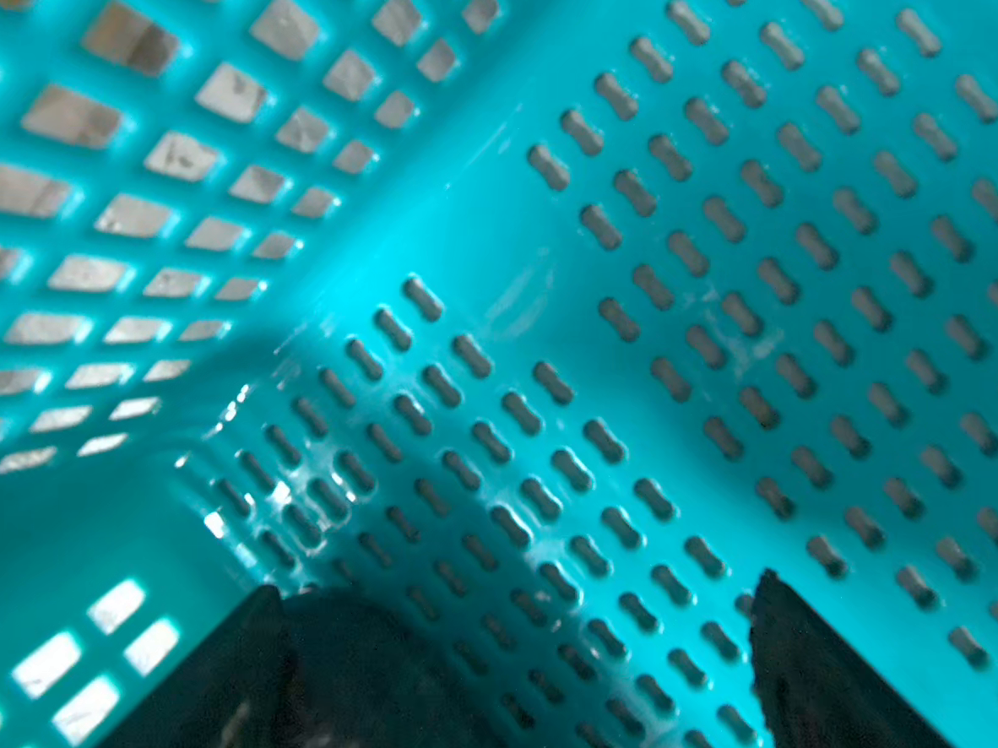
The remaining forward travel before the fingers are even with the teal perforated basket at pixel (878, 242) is 0.041 metres.
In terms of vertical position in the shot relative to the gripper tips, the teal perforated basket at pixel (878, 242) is further up.
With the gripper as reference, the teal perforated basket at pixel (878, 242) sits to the right.
